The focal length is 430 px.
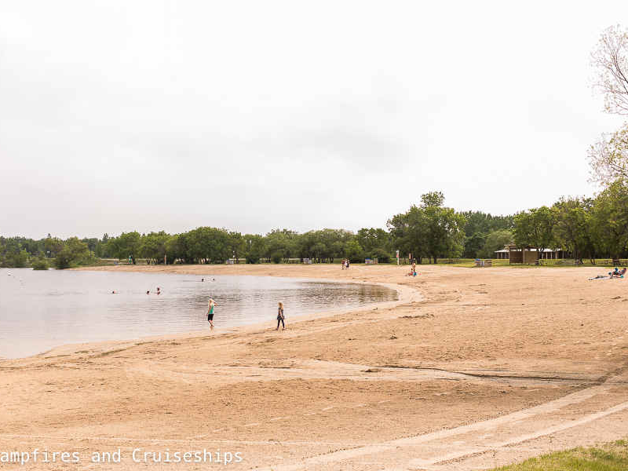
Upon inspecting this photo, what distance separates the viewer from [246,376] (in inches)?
508

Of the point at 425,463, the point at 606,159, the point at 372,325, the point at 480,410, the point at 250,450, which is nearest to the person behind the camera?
the point at 425,463

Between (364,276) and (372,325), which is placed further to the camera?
(364,276)

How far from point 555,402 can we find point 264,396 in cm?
651

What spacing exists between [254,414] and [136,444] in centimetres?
245

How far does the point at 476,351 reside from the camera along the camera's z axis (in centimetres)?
1438

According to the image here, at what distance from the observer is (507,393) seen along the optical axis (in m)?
9.83

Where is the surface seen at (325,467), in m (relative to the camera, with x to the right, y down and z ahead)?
(0.16, 3.31, 6.16)

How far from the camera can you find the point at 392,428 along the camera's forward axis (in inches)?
315

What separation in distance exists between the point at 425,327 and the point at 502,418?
1166 centimetres

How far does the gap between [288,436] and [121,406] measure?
5.01m

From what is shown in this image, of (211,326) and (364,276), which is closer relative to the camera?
(211,326)

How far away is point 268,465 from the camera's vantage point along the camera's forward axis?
6.42 metres

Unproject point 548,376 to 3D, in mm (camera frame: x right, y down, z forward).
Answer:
(6047, 3641, 11027)

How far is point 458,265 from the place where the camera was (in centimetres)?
7773

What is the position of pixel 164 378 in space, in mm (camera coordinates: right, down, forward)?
(-4528, 4348, 13186)

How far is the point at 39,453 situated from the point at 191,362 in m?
8.11

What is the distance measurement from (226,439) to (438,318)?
1656cm

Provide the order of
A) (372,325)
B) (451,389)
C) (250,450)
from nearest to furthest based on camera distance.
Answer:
1. (250,450)
2. (451,389)
3. (372,325)

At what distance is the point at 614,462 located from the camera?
18.1 feet

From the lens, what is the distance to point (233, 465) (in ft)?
21.5

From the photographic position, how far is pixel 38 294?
58026mm

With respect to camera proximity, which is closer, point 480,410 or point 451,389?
point 480,410
